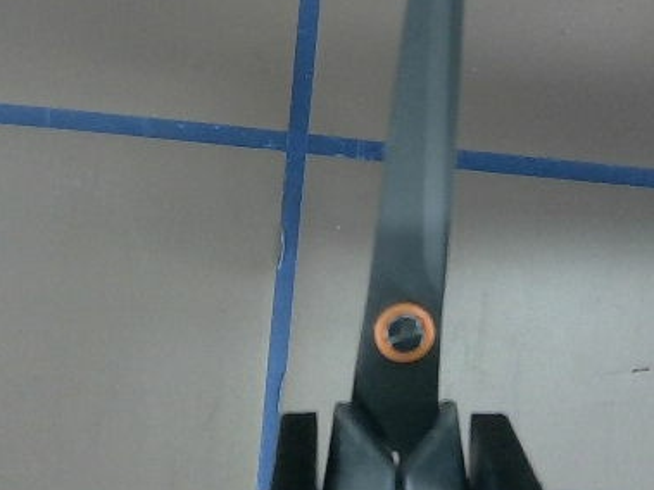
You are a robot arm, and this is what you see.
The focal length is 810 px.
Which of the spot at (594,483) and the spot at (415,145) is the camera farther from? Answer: spot at (594,483)
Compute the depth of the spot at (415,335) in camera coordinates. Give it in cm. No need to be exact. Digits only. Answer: 15
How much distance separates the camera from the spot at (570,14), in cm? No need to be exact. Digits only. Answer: 39
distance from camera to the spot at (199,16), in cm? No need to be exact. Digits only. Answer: 38
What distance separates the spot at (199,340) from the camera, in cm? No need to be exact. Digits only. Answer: 41
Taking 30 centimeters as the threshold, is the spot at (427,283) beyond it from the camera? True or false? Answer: False.
